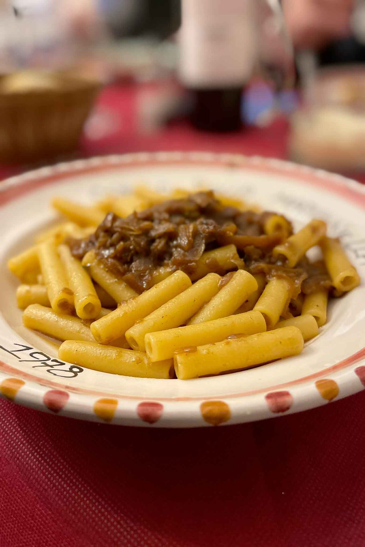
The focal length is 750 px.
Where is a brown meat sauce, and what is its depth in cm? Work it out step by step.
Pixel: (189, 241)
Endpoints: (68, 241), (322, 263)
Size in the image = sqrt((322 - 68)^2 + (263 - 241)^2) = 255 px
True size ≈ 12.1 cm
Depth = focal length * true size / size in the image = 750 * 12.1 / 255 = 35.6 cm
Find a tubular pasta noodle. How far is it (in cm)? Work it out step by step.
Pixel: (238, 353)
Endpoints: (174, 367), (302, 338)
Size in the image = sqrt((302 - 174)^2 + (367 - 338)^2) = 131 px
True size ≈ 5.2 cm
Depth = focal length * true size / size in the image = 750 * 5.2 / 131 = 29.8 cm
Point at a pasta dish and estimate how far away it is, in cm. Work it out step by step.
Pixel: (178, 285)
Endpoints: (22, 285), (358, 282)
Size in the image = sqrt((358 - 22)^2 + (285 - 282)^2) = 336 px
True size ≈ 15.5 cm
Depth = focal length * true size / size in the image = 750 * 15.5 / 336 = 34.6 cm
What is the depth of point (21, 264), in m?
0.37
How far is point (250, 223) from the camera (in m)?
0.38
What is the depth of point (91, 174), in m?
0.47
